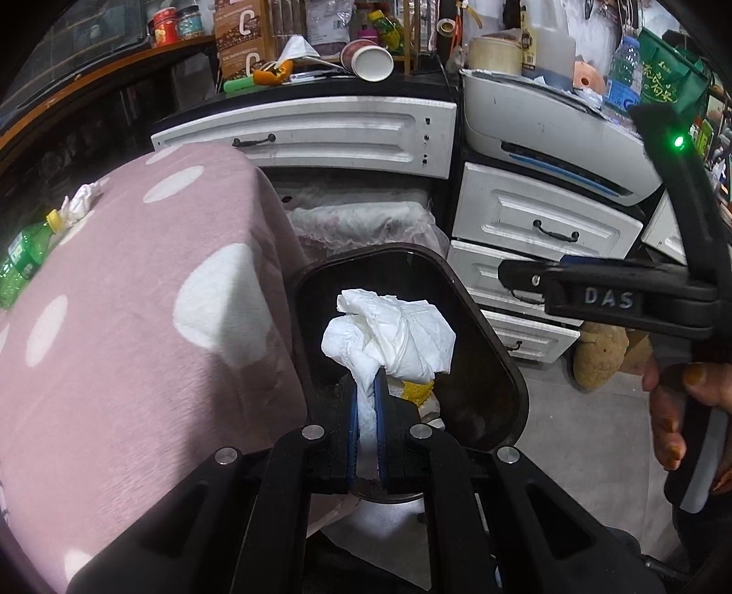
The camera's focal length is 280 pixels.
1. how far away is the point at <309, 145> from the camera in this shot
48.1cm
2. Estimate the distance between the camera and the point at <514, 114>.
31.2cm
3. Tell me how far into the scene the point at <350, 537> sits, measured from the camera.
54.6cm
4. Say whether the point at <372, 268> is located less than 20cm from the camera that shot this.
no
5. Camera-to-point at <398, 199> range?
56.7cm
6. From the camera's point of view, is the point at <427, 442> or the point at <379, 273> farther away?
the point at <379, 273>
